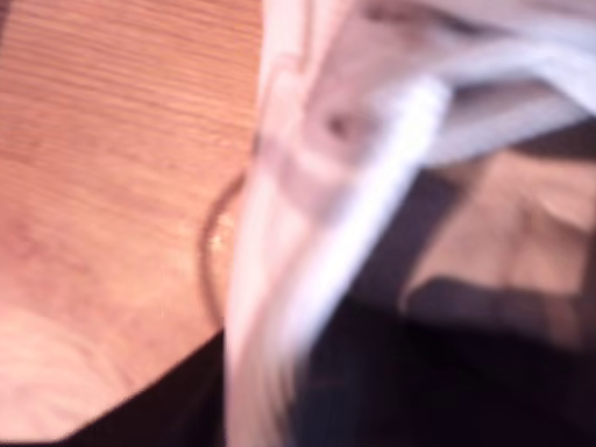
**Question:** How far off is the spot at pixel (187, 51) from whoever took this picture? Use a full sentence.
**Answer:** The camera is separated from the spot at pixel (187, 51) by 159 mm.

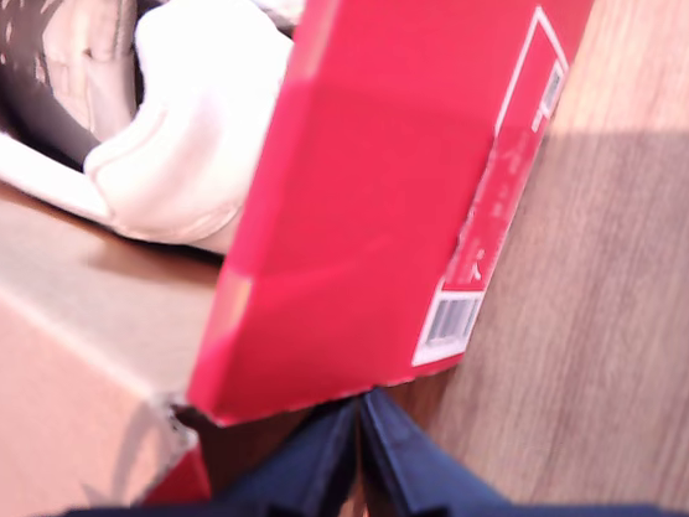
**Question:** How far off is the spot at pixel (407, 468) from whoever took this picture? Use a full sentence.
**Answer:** The camera is separated from the spot at pixel (407, 468) by 88 mm.

